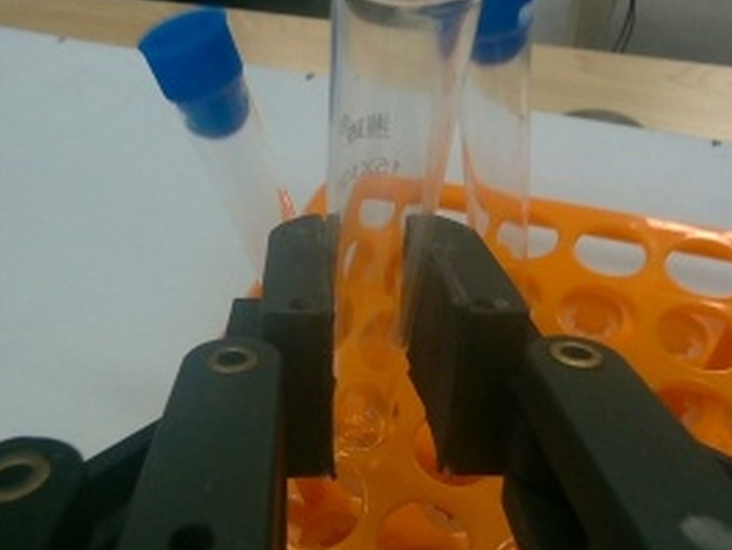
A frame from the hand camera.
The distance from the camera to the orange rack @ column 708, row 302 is 0.150 m.
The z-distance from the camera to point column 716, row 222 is 0.235 m.
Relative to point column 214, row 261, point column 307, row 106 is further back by 0.073 m.
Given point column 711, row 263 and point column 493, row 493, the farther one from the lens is point column 711, row 263.
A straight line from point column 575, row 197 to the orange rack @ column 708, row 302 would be 0.108 m long.
